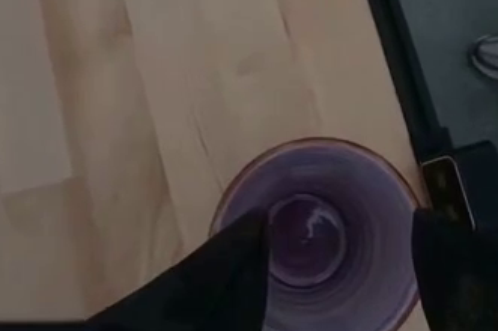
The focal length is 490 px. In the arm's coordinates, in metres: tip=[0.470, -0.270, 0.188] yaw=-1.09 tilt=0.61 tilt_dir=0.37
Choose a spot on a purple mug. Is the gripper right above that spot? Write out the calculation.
Purple mug: pixel (316, 244)
Spot straight below the gripper: (299, 260)
Gap right in the image ~ 0.010 m
Gap up in the image ~ 0.009 m
Image right, in the arm's axes = (cos(yaw), sin(yaw)) = (cos(-1.09), sin(-1.09)) = (0.462, -0.887)
Image up, in the arm's axes = (-sin(yaw), cos(yaw)) = (0.887, 0.462)
Move = gap right * image right + gap up * image up = 0.010 * (0.462, -0.887) + 0.009 * (0.887, 0.462) = (0.013, -0.005) m
New position = tip + move = (0.470, -0.270) + (0.013, -0.005) = (0.483, -0.275) m
Length of the move = sqrt(0.013**2 + (-0.005)**2) = 0.014 m
Lined up (within 0.02 m)? 0.014 < 0.02, so yes
